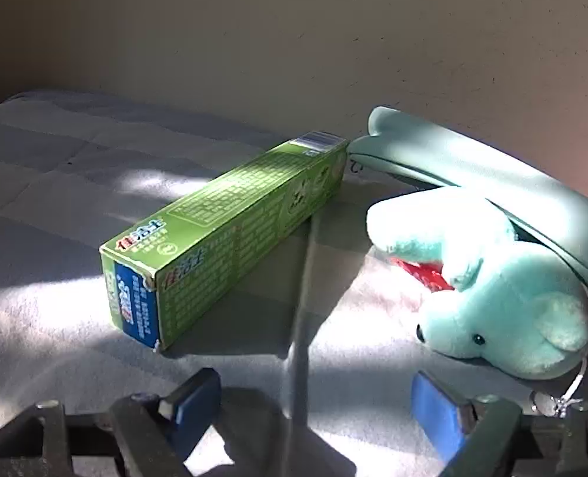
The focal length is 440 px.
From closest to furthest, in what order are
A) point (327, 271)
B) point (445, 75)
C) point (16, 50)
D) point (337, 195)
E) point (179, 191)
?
point (327, 271), point (179, 191), point (337, 195), point (445, 75), point (16, 50)

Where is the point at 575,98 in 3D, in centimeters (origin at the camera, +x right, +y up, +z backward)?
(26.2, 13.9, -33.7)

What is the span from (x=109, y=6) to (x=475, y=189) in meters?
0.401

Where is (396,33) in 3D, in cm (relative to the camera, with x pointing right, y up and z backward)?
(8.8, 18.3, -35.3)

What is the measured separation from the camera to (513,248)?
163mm

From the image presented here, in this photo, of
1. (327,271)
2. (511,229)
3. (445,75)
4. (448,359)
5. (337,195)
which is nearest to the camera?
(511,229)

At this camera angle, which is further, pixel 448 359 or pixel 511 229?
pixel 448 359

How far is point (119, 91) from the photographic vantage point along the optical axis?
0.433 m

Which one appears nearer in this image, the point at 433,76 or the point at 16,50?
the point at 433,76

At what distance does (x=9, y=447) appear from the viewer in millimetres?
66

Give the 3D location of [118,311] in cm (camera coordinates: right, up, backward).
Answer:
(-7.4, -3.0, -17.3)

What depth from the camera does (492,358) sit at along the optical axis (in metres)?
0.180

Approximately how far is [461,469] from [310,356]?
0.124 meters

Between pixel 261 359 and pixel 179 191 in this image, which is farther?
pixel 179 191

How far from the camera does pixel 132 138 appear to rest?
0.348 m

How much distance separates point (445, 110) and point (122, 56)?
329 millimetres

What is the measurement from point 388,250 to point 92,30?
0.406 meters

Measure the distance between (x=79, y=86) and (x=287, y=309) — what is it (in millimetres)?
392

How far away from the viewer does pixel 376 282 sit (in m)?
0.240

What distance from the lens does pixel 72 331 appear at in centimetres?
17.2

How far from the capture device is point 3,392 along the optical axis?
13.7 centimetres

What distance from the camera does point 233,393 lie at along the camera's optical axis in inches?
6.41

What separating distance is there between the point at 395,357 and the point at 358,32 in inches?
11.47
